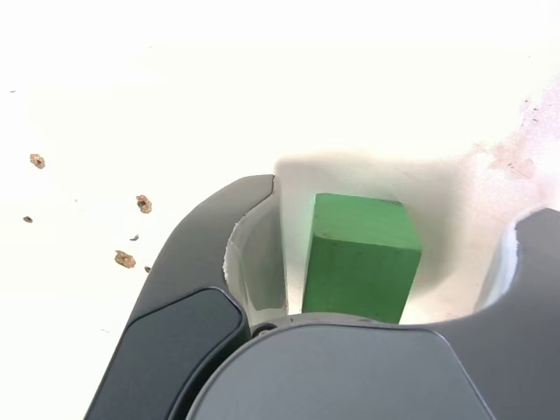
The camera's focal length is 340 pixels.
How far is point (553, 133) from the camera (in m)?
0.135
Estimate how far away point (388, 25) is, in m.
0.126
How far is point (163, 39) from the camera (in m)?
0.137
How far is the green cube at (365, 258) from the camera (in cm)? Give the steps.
Actual size: about 4.0 cm
Edge pixels: (310, 251), (417, 265)
Apparent size = sqrt((417 - 310)^2 + (265 - 251)^2) = 108 px
Distance from the camera = focal length * actual size / apparent size = 340 * 4.0 / 108 = 12.6 cm
